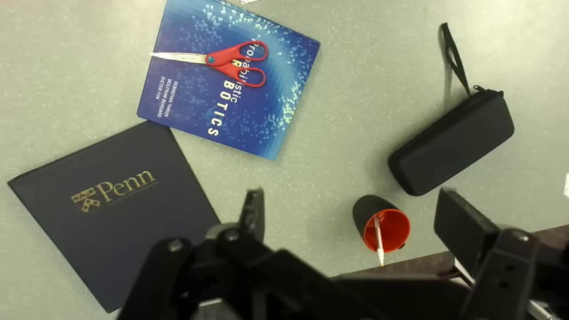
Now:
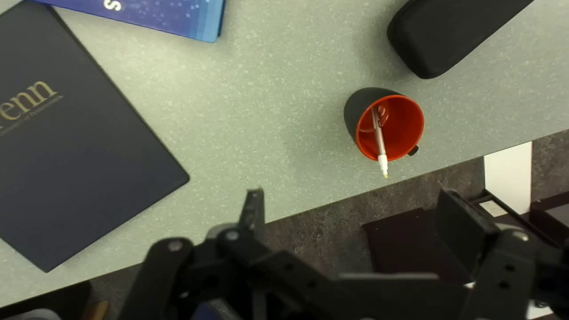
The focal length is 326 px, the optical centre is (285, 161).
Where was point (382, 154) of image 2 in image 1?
[380, 247]
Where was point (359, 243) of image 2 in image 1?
hidden
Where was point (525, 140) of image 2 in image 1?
hidden
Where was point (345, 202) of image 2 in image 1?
hidden
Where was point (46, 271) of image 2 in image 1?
[108, 312]
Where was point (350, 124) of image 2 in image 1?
[357, 219]
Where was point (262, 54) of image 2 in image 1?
[301, 166]
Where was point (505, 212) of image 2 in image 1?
hidden
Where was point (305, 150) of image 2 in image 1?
[321, 234]
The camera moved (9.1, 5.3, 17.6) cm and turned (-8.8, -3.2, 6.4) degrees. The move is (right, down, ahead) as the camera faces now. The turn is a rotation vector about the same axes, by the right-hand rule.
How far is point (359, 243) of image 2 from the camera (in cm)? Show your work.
In image 1: hidden, so can't triangulate
Depth: about 161.9 cm
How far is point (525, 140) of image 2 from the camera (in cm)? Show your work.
In image 1: hidden, so can't triangulate
Depth: about 55.2 cm
